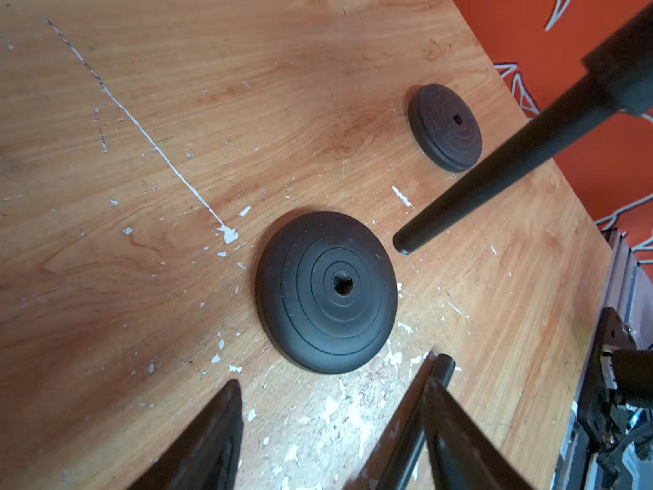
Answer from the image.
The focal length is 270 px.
Question: How far off is pixel (185, 207) from whoever took this picture?
Answer: I'd estimate 18.6 centimetres.

Question: From where this photo was taken, how far away is pixel (30, 172)?
Answer: Depth: 15.5 centimetres.

Question: Quick one: pixel (420, 197) nearer the lens than pixel (301, 431)? (Y/N)
Answer: N

